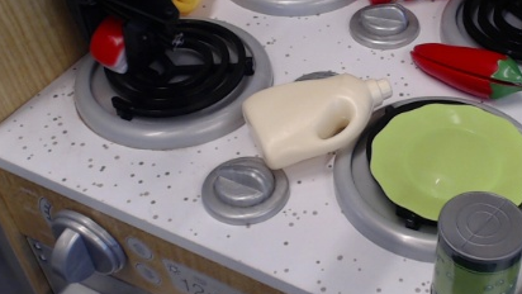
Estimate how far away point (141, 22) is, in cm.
47.9
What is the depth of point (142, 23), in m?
0.479
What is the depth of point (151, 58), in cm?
52.1
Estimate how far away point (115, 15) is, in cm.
49.2
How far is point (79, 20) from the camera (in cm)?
50.8
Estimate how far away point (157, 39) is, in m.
0.485
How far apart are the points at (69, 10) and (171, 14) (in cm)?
8.1
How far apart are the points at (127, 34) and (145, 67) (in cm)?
3.2
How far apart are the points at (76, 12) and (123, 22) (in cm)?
3.5
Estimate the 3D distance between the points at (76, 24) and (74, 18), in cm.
0.6
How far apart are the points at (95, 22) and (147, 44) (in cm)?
6.2
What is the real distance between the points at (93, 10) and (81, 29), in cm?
1.5
